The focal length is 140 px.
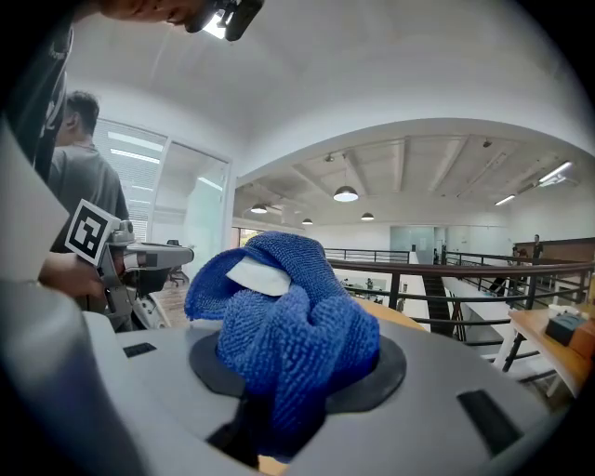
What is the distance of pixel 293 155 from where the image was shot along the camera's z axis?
1.51 metres

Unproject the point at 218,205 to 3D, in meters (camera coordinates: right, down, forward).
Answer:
(-1.155, -0.482, 1.855)

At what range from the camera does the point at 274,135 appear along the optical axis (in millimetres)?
1664

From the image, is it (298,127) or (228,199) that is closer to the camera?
(298,127)

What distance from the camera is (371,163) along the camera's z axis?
3.75 metres

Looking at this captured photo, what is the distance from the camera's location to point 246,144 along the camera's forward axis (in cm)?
206.4

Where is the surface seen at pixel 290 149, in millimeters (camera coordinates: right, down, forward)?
(-94, -1045, 1470)

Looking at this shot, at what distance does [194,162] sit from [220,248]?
49.93 inches

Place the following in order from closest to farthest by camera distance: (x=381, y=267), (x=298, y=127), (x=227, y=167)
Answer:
(x=381, y=267)
(x=298, y=127)
(x=227, y=167)

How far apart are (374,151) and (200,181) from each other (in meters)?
4.03

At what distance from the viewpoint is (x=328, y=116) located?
1.20m

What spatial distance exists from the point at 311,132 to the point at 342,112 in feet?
1.28

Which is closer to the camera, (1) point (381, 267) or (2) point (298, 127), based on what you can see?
(1) point (381, 267)

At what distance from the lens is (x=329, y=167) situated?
4.12 metres

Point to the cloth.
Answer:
(284, 339)

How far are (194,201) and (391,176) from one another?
5.70 m

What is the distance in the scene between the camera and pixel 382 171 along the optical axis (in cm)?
409.1

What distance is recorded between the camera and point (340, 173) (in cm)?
439.1
